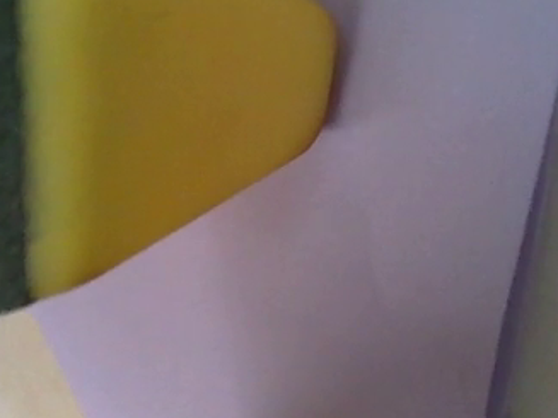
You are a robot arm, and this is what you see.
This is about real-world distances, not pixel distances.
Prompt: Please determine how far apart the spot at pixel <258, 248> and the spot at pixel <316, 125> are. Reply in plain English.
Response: Straight-line distance, the spot at pixel <258, 248> to the spot at pixel <316, 125>: 2.1 centimeters.

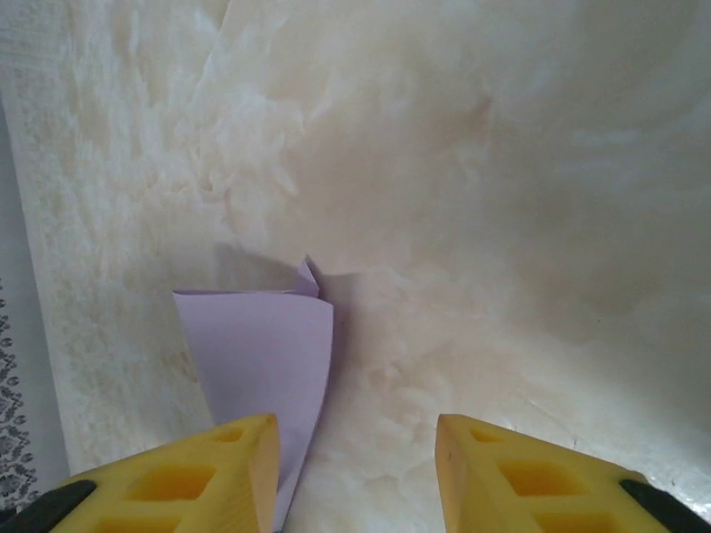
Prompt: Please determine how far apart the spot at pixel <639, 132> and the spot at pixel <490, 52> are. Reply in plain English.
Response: Straight-line distance, the spot at pixel <639, 132> to the spot at pixel <490, 52>: 4.2 centimeters.

